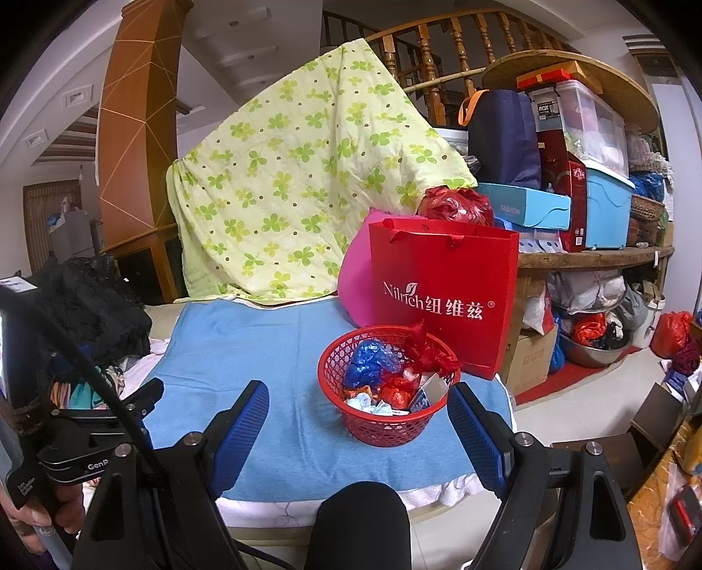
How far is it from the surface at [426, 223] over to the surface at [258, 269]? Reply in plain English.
The distance separating the surface at [426, 223] and the surface at [258, 269] is roughly 85.7 cm.
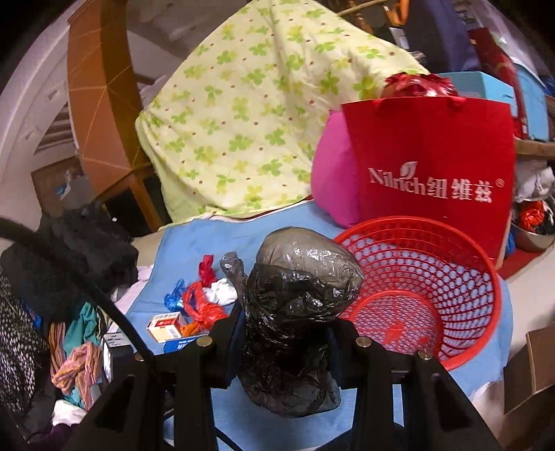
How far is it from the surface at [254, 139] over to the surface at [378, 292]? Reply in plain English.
The distance separating the surface at [254, 139] and the surface at [378, 292] is roughly 98.0 cm.
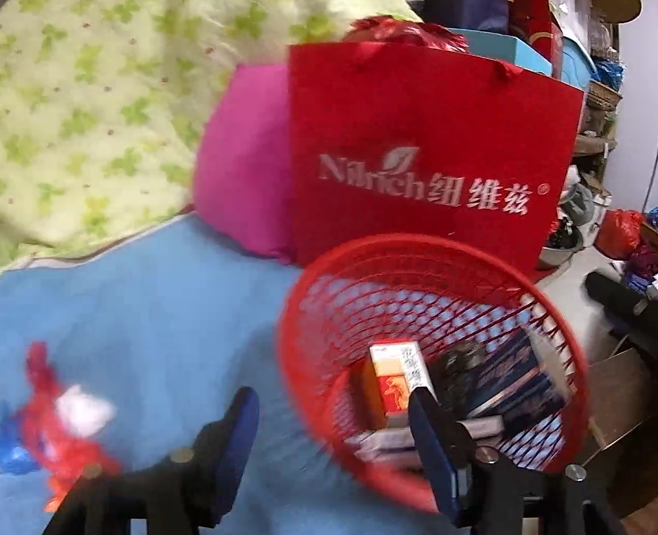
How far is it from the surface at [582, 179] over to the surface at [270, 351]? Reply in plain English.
The distance separating the surface at [582, 179] and the surface at [270, 351] is roughly 189.4 cm.
